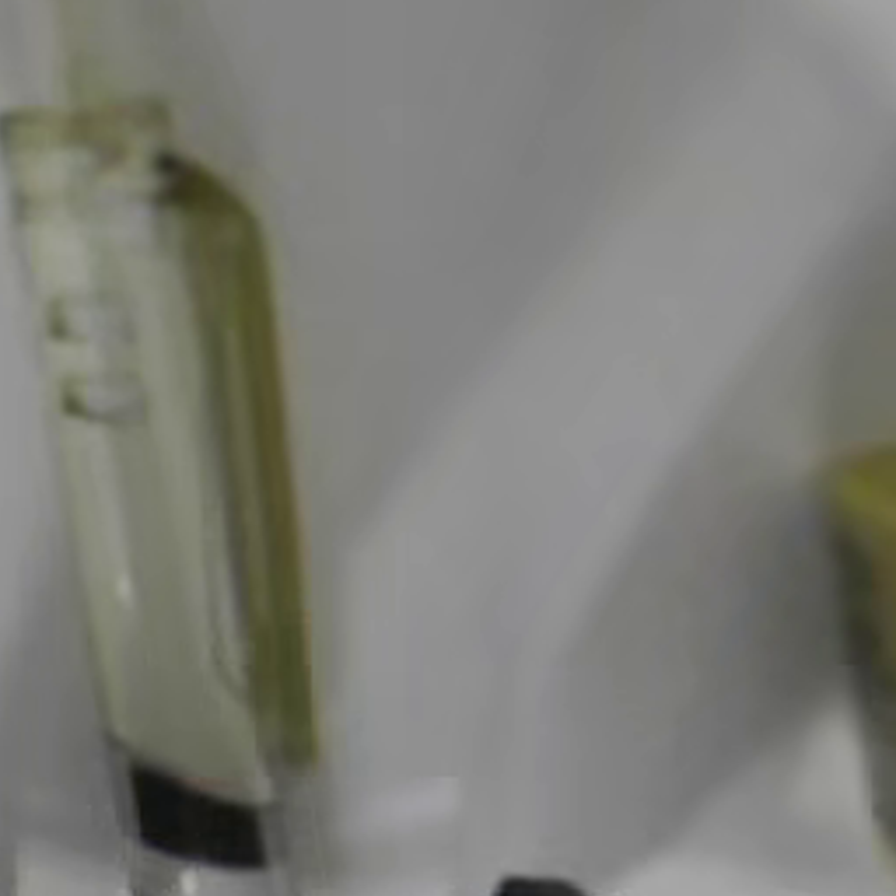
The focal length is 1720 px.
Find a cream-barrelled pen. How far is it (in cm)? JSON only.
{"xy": [148, 274], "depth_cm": 11.1}
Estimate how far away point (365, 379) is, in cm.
11.5
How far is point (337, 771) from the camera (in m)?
0.12
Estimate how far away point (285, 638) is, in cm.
11.7
